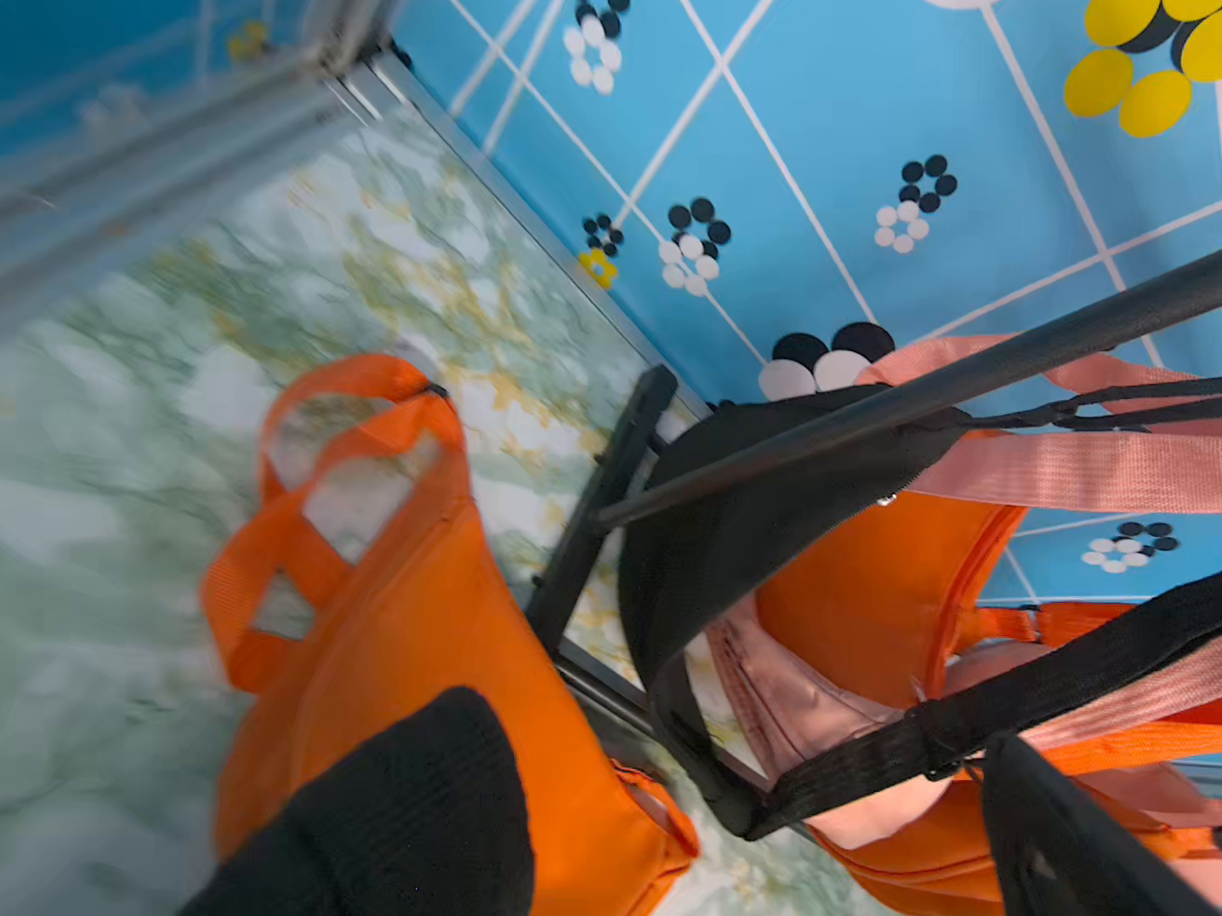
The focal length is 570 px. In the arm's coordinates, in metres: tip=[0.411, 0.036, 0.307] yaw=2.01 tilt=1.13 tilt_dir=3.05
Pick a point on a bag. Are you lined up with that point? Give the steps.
Bag: pixel (423, 628)
Going straight down, the gripper lands at: (290, 740)
Gap right in the image ≈ 0.051 m
Gap up in the image ≈ 0.049 m
Image right, in the arm's axes = (cos(yaw), sin(yaw)) = (cos(2.01), sin(2.01)) = (-0.425, 0.905)
Image up, in the arm's axes = (-sin(yaw), cos(yaw)) = (-0.905, -0.425)
Move = gap right × image right + gap up × image up = 0.051 × (-0.425, 0.905) + 0.049 × (-0.905, -0.425) = (-0.066, 0.025) m
New position = tip + move = (0.411, 0.036) + (-0.066, 0.025) = (0.345, 0.061) m
Length of the move = √((-0.066)² + 0.025²) = 0.071 m
Lined up (within 0.02 m)? 0.071 ≥ 0.02, so no
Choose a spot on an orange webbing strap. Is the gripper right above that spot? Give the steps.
Orange webbing strap: pixel (275, 543)
Going straight down, the gripper lands at: (290, 740)
Gap right in the image ≈ -0.019 m
Gap up in the image ≈ 0.085 m
Image right, in the arm's axes = (cos(yaw), sin(yaw)) = (cos(2.01), sin(2.01)) = (-0.425, 0.905)
Image up, in the arm's axes = (-sin(yaw), cos(yaw)) = (-0.905, -0.425)
Move = gap right × image right + gap up × image up = -0.019 × (-0.425, 0.905) + 0.085 × (-0.905, -0.425) = (-0.069, -0.053) m
New position = tip + move = (0.411, 0.036) + (-0.069, -0.053) = (0.342, -0.017) m
Length of the move = √((-0.069)² + (-0.053)²) = 0.087 m
Lined up (within 0.02 m)? 0.087 ≥ 0.02, so no
